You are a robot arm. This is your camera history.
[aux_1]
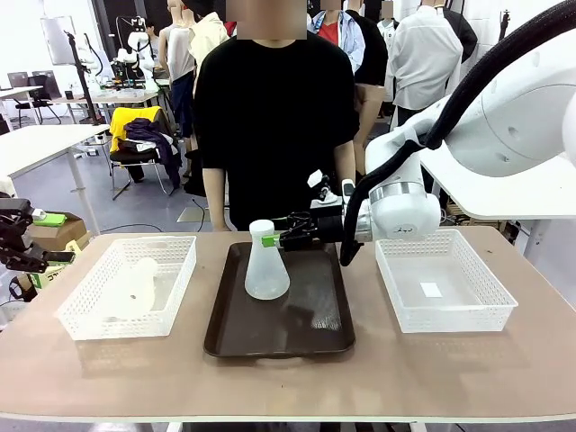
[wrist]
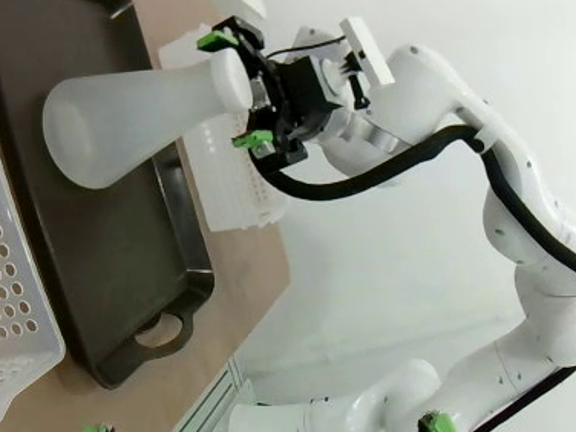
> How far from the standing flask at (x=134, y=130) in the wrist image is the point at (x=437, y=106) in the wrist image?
Approx. 291 millimetres.
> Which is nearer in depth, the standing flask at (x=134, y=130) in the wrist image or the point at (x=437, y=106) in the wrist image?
The standing flask at (x=134, y=130) in the wrist image.
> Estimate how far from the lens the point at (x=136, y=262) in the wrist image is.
Approx. 549 millimetres.
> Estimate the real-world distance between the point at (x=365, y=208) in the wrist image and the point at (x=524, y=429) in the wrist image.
Approx. 929 millimetres.
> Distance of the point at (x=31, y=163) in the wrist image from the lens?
Approx. 422 millimetres.
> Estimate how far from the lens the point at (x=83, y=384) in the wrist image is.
Approx. 416 millimetres.
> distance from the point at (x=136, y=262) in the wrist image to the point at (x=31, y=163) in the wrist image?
Approx. 168 millimetres.
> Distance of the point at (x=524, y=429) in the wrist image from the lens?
Approx. 1671 millimetres.
